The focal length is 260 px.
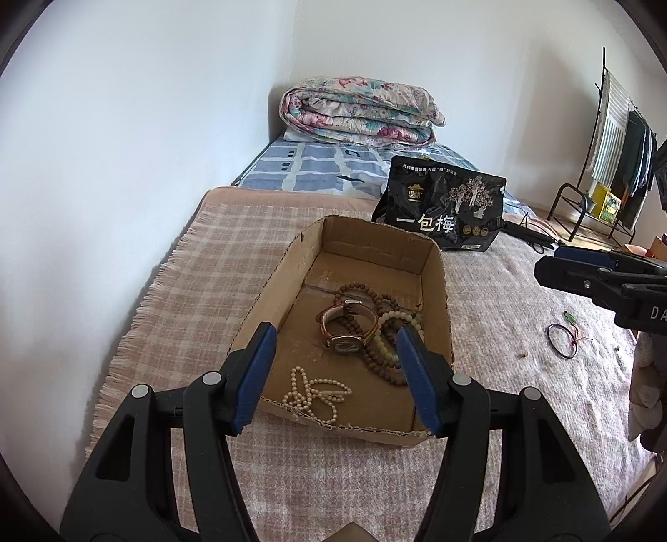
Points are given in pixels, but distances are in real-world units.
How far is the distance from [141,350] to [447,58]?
74.44 inches

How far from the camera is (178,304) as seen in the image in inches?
10.94

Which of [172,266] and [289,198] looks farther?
[289,198]

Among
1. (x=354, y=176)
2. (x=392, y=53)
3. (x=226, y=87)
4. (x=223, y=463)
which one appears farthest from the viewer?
(x=392, y=53)

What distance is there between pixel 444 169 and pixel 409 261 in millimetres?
160

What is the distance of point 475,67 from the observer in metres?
1.126

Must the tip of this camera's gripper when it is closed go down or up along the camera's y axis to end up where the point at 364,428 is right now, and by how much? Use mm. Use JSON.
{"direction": "down", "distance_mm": 74}

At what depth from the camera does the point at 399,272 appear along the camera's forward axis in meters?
0.366

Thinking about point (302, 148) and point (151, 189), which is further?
point (302, 148)

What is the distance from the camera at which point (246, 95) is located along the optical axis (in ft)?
2.068

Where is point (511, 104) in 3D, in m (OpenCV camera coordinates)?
(1.265, -1.139, 1.249)

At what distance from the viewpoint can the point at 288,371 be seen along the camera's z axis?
0.229m

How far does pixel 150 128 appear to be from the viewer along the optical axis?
0.840ft

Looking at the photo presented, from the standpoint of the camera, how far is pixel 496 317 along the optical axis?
0.313 metres

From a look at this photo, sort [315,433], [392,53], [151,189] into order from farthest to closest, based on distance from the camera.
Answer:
1. [392,53]
2. [151,189]
3. [315,433]

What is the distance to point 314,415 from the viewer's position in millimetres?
195

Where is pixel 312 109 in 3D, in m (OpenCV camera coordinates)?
(-0.095, -0.652, 0.949)

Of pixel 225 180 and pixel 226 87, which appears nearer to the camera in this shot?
pixel 226 87

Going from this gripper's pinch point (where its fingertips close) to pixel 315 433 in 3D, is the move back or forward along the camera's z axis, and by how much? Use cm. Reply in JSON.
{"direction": "forward", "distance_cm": 5.7}

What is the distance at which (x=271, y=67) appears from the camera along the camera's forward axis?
2.669 ft

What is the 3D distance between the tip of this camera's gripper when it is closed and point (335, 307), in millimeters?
143

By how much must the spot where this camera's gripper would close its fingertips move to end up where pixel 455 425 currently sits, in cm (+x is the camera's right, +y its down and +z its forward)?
(3.5, 1.3, -7.2)

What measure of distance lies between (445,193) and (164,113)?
1.536 ft

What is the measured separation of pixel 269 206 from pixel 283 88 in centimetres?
105.7

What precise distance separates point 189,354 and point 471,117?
190.3 centimetres

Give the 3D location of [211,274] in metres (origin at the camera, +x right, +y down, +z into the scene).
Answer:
(-0.171, 0.016, 0.329)

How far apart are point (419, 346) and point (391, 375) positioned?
158 mm
